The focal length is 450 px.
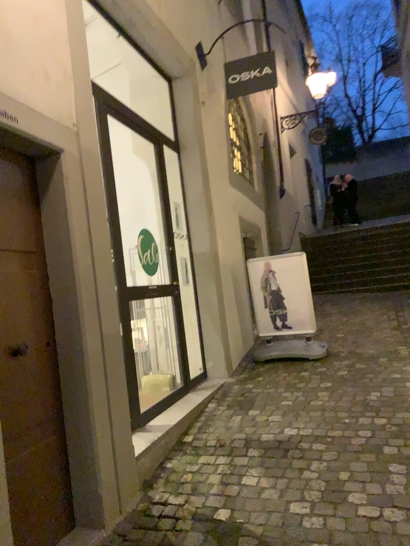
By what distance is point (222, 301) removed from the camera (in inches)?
186

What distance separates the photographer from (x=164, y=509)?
2371 millimetres

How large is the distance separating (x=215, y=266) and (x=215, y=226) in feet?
1.49

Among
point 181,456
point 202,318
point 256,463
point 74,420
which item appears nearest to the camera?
point 74,420

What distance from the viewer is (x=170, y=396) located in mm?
3986

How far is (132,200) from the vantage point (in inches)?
180

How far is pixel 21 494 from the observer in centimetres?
197

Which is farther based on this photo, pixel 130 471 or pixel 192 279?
pixel 192 279

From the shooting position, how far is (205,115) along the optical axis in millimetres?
4984

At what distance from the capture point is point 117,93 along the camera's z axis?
3.90 metres

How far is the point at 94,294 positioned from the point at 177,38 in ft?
10.1

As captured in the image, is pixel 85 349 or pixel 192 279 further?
pixel 192 279

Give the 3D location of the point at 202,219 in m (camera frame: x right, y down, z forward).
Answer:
(-0.01, -0.50, 4.76)

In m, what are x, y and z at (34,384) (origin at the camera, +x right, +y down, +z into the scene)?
(-0.81, 0.56, 2.16)

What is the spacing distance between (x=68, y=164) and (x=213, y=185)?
2.71m

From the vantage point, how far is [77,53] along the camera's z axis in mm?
2607

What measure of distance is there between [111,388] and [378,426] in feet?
5.82

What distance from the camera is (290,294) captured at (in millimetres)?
4922

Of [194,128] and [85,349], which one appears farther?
[194,128]

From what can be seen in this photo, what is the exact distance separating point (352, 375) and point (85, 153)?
2.98 m

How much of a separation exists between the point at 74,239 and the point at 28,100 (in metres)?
0.70

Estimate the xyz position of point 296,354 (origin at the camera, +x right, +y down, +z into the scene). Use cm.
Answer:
(100, 94, 491)

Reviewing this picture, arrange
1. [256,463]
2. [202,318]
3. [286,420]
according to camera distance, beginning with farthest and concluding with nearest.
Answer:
[202,318] → [286,420] → [256,463]
